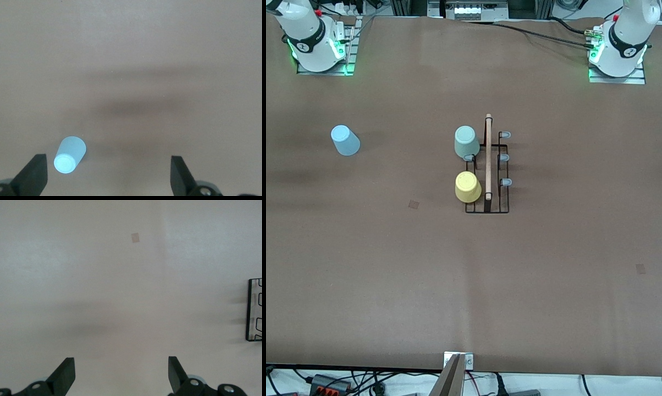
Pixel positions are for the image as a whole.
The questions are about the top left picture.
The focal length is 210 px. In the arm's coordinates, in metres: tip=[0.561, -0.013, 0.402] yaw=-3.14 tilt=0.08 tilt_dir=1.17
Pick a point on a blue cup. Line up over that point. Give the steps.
Blue cup: at (69, 155)
Where the gripper would land: (124, 76)
Offset right in the image ≈ -0.135 m
Offset up in the image ≈ -0.188 m
Image right, in the arm's axes = (cos(yaw), sin(yaw)) = (cos(-3.14), sin(-3.14)) = (-1.000, -0.002)
Image up, in the arm's axes = (-sin(yaw), cos(yaw)) = (0.002, -1.000)
Move = offset right * image right + offset up * image up = -0.135 * (-1.000, -0.002) + (-0.188) * (0.002, -1.000) = (0.135, 0.188) m
Target = tip + move = (0.561, -0.013) + (0.135, 0.188) = (0.696, 0.175) m
Length of the move = sqrt(0.135^2 + 0.188^2) = 0.231 m
Lined up already (within 0.02 m)? 0.231 >= 0.02, so no
